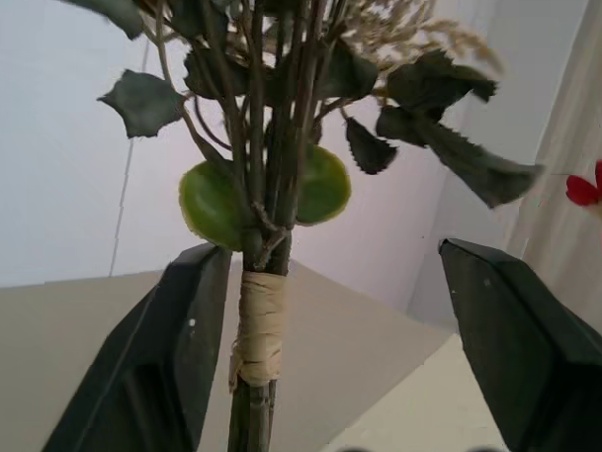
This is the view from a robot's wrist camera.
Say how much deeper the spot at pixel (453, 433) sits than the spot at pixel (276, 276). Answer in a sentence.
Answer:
The spot at pixel (453, 433) sits deeper in the scene than the spot at pixel (276, 276), by 29.2 cm.
